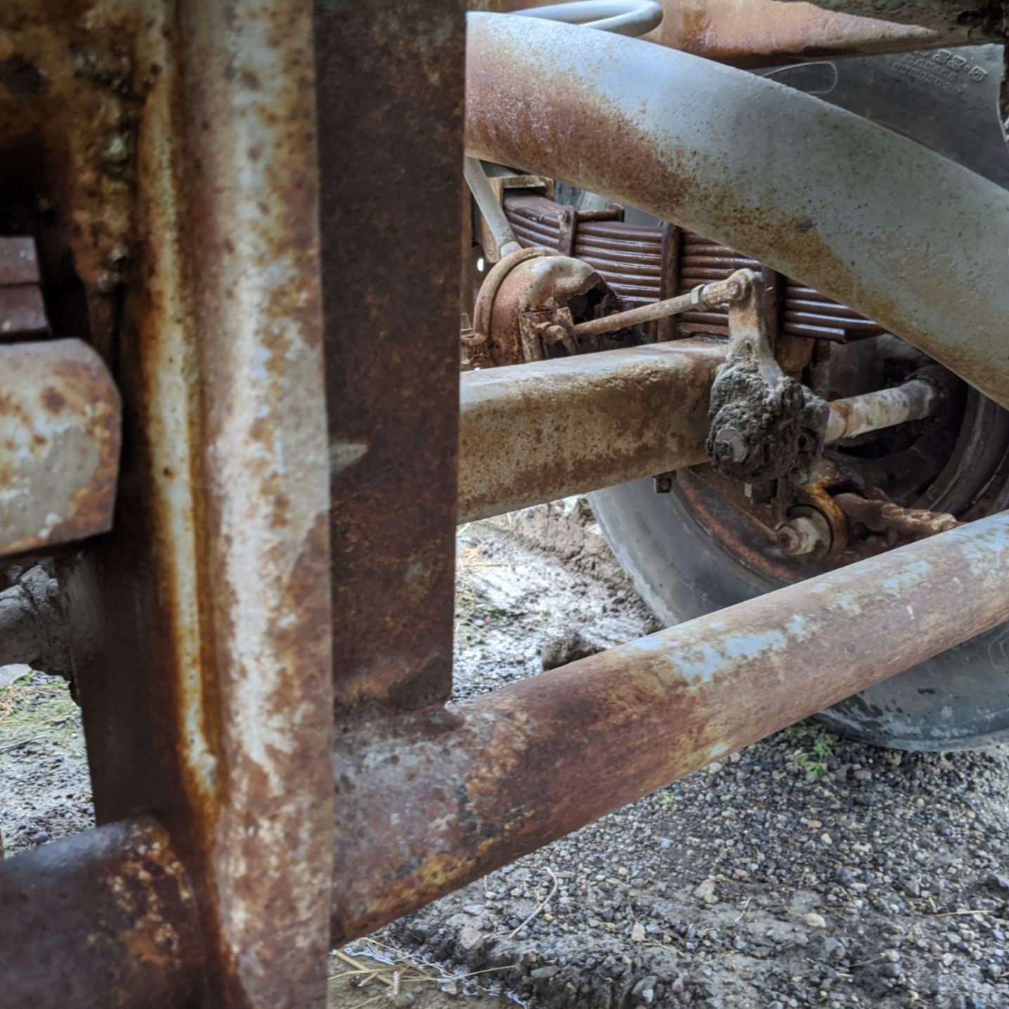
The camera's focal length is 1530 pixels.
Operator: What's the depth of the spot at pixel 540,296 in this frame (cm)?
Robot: around 198.5 centimetres
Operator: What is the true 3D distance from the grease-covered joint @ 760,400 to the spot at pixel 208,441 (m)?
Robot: around 0.910 metres
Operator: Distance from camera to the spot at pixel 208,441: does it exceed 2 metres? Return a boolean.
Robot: false
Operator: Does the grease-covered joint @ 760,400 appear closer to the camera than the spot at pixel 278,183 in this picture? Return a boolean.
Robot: false
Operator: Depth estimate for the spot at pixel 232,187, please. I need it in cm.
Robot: around 84.6 centimetres
